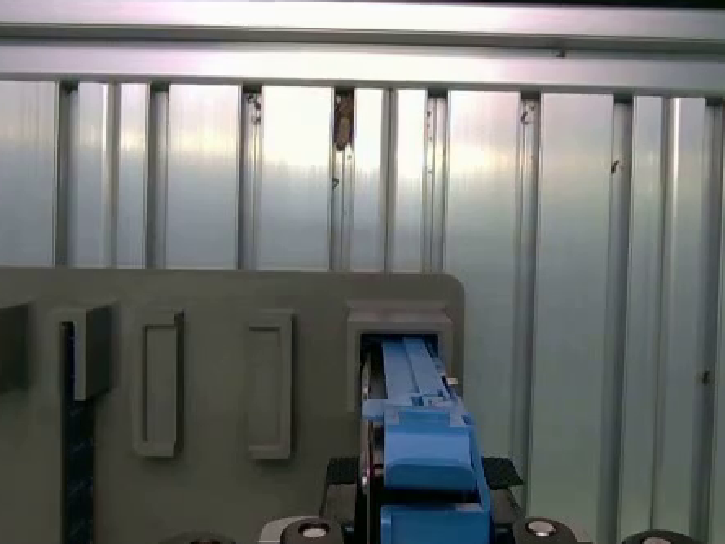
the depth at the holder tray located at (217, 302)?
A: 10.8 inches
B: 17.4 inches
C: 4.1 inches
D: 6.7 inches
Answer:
A
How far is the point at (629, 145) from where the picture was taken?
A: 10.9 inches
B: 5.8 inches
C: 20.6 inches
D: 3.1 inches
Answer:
A
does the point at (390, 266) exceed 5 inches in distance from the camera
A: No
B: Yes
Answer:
B
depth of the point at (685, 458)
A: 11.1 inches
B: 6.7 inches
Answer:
A
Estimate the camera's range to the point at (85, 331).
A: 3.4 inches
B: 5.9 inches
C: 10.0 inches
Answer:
C
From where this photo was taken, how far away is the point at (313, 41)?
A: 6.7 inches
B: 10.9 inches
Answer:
B
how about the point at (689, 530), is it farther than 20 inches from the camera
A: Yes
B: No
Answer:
B
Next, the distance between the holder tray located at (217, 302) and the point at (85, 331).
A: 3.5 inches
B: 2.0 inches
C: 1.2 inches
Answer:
B
